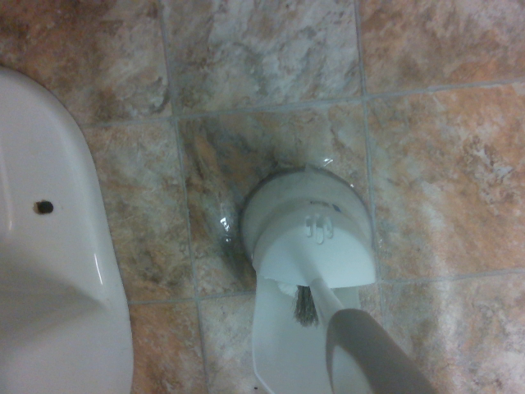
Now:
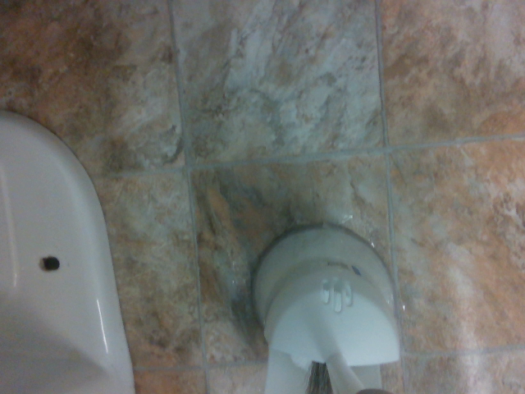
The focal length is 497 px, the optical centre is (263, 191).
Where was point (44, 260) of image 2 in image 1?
[38, 204]
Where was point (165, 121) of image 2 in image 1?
[152, 69]
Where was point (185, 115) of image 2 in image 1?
[171, 64]
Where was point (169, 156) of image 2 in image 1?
[156, 106]
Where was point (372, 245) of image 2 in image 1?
[352, 185]
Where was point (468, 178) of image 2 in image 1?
[441, 121]
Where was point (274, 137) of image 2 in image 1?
[257, 88]
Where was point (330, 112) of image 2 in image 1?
[311, 59]
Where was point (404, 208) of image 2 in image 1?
[381, 151]
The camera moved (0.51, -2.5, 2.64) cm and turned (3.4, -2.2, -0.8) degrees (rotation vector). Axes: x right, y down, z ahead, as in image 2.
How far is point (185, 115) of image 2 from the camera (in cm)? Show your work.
Same point in image 1: (171, 64)
Lens distortion: small
Corrected for the turn = (171, 64) rotated by (-3.4, 2.2, 0.8) degrees = (193, 95)
Parallax in y = 95 - 115 = -20 px
Pixels from centre = 95 - 191 = -96 px
Depth = (focal length · move down - pixels from centre · move ahead) / parallax = (497 · (-2.5) - (-96) · 2.64) / (-20) = (-1242.5 - (-253.44)) / (-20) = -989.06 / (-20) = 49.5 cm
